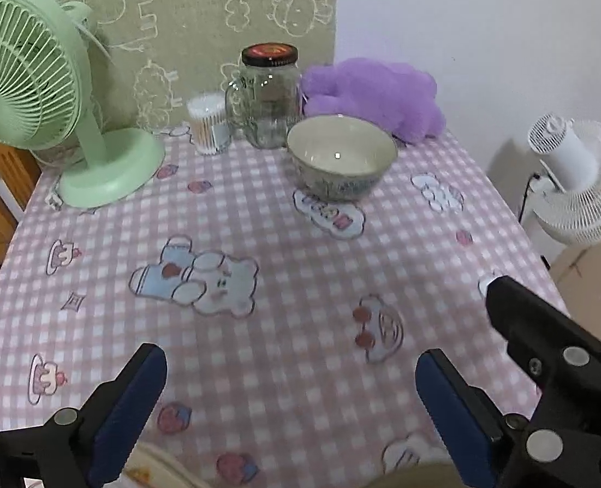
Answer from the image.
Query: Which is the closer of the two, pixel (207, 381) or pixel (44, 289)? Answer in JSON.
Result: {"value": "pixel (207, 381)"}
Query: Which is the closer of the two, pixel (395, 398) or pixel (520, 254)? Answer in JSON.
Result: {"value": "pixel (395, 398)"}
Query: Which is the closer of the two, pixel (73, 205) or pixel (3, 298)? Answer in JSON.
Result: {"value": "pixel (3, 298)"}
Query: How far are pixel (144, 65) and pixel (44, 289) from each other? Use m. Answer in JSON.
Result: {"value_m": 0.349}
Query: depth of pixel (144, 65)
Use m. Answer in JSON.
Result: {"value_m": 0.418}
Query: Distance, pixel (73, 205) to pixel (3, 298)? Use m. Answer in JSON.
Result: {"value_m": 0.162}
